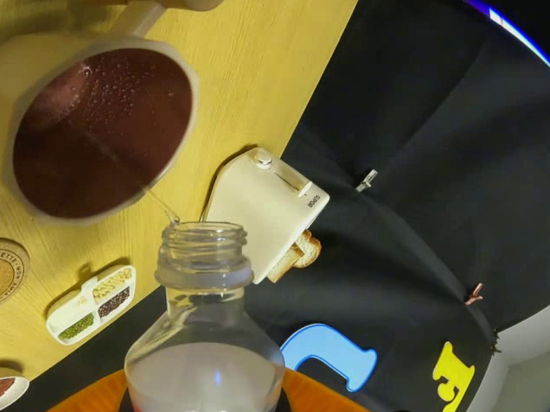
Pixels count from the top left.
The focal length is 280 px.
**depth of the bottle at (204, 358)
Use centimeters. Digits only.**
7.7

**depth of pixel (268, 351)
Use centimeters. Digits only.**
9.1

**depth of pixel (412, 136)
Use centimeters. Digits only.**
87.6

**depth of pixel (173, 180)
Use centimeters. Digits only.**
33.2

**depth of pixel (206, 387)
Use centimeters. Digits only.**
7.1

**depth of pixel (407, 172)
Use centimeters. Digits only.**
95.1

